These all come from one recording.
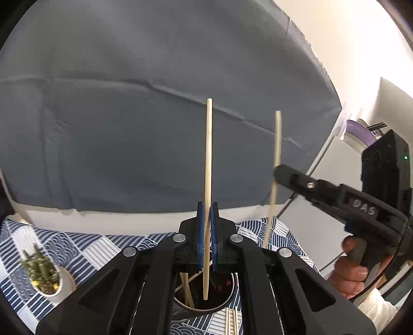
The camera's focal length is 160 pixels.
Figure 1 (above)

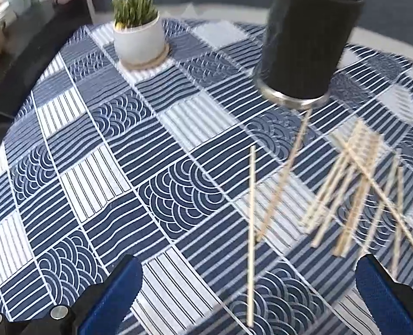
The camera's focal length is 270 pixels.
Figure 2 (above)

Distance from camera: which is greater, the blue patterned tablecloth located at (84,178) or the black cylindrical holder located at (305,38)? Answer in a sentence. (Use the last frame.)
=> Comparing how far the blue patterned tablecloth located at (84,178) and the black cylindrical holder located at (305,38) are from the camera, the farther is the blue patterned tablecloth.
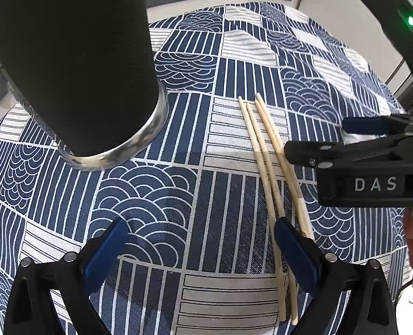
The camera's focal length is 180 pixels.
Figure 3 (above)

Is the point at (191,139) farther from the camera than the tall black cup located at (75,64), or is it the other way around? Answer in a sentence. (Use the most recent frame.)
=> Between the tall black cup located at (75,64) and the point at (191,139), the one that lies farther from the camera is the point at (191,139).
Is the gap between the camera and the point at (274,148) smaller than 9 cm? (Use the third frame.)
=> No.
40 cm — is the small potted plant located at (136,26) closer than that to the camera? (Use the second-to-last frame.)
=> Yes.
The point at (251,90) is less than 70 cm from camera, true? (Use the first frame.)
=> Yes.
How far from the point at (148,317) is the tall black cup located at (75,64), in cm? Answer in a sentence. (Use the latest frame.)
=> The tall black cup located at (75,64) and the point at (148,317) sit about 15.3 cm from each other.
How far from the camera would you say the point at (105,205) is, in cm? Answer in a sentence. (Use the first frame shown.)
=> The distance from the camera to the point at (105,205) is 31.5 cm.
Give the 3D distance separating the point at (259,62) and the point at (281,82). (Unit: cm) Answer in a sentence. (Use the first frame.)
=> Measured point to point, the point at (259,62) and the point at (281,82) are 8.7 cm apart.
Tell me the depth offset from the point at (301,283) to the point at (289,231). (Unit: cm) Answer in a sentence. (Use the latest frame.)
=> The point at (289,231) is farther from the camera than the point at (301,283) by 2.5 cm.
